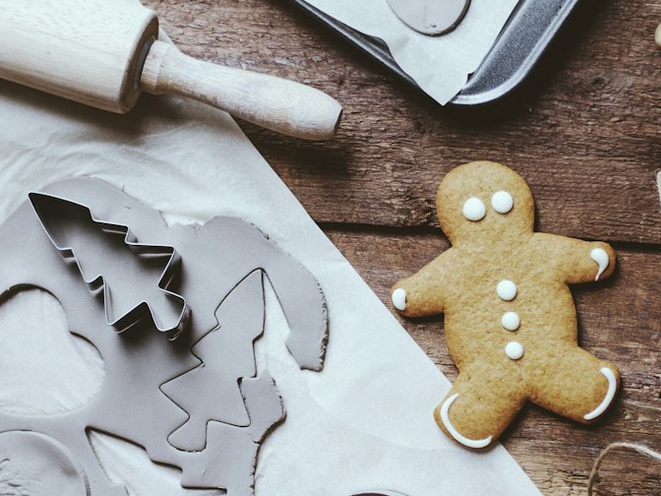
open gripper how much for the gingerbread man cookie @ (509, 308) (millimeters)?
97 mm
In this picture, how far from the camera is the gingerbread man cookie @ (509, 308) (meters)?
0.662 m
